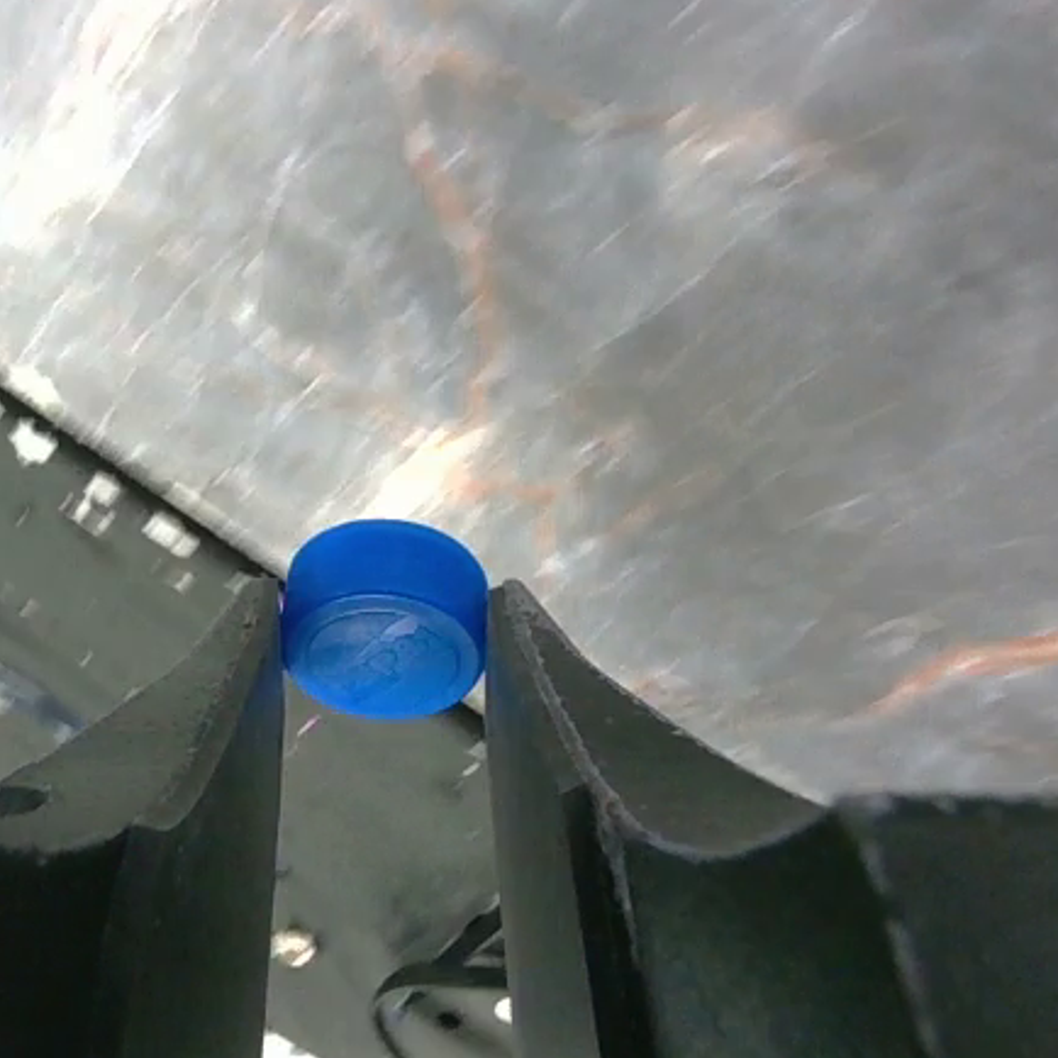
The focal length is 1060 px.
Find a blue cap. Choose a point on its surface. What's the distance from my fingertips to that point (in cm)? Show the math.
Where the fingertips would meet: at (388, 602), depth ≈ 15.0 cm
Blue cap: at (386, 591), depth ≈ 13.5 cm
Ahead = object depth - fingertip depth = 13.5 - 15.0 = -1.5 cm
Right of the fingertips ≈ 0.0 cm
Down from the fingertips ≈ -0.3 cm
Distance = √(ahead² + right² + down²) = √((-1.5)² + 0.0² + (-0.3)²) = 1.5 cm
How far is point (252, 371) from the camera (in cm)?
20.1
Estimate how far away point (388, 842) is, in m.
0.244
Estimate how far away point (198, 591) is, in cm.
22.4
